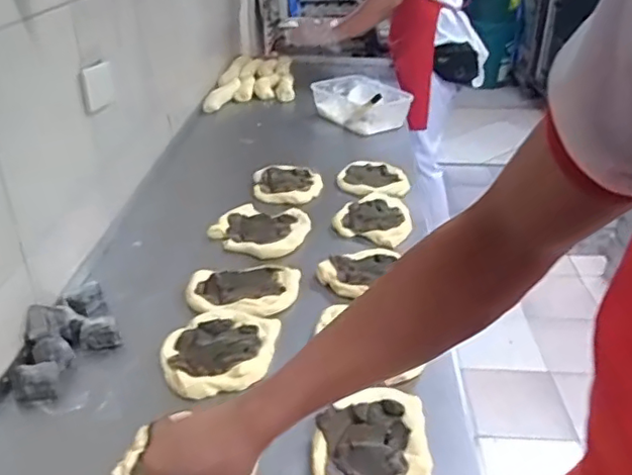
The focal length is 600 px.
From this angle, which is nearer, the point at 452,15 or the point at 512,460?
the point at 512,460

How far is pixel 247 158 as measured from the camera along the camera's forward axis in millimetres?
1480

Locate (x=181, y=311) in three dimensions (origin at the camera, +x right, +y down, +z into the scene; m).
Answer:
(-0.215, 0.119, 0.956)

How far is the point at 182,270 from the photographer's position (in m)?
1.131

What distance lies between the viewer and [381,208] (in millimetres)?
1218

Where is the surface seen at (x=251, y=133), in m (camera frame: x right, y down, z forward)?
(-0.174, -0.280, 1.619)

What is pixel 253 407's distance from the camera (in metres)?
0.460

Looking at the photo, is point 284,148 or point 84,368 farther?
point 284,148

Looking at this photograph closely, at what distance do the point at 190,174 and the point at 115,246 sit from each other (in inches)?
11.29

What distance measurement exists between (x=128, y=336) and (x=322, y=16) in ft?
7.135

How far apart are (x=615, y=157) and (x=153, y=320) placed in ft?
2.466

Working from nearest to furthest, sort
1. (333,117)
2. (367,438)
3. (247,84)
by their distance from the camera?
(367,438) → (333,117) → (247,84)

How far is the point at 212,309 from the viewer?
92.3 cm

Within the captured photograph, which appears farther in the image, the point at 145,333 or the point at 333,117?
the point at 333,117

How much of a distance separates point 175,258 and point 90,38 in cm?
41.6

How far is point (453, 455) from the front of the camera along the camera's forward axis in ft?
5.733

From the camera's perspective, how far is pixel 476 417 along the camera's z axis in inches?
71.18

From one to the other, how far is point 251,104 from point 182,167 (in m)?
0.533

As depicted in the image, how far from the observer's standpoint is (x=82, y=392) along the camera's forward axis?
791 mm

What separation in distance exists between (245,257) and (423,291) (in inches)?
28.14

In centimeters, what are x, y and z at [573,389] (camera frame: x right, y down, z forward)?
(79.5, 46.8, 184.4)

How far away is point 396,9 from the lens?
2.017 metres

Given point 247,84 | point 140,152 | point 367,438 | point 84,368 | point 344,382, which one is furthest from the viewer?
point 247,84
